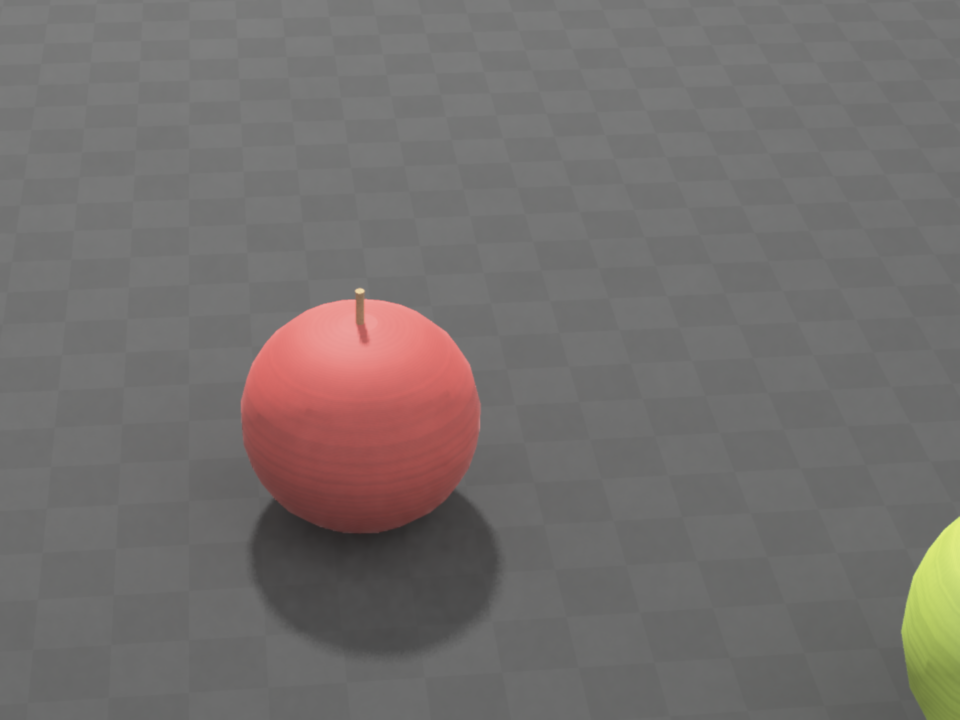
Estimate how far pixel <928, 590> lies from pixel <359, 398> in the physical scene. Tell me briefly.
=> ~15.7 cm
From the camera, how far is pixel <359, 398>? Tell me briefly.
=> Approximately 52.8 cm.
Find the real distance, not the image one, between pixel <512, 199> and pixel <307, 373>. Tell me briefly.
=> Around 22.0 cm, point to point.
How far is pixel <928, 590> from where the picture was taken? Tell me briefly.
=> 47.1 cm from the camera.
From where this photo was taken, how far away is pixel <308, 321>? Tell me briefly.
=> The camera is 54.8 cm from pixel <308, 321>.
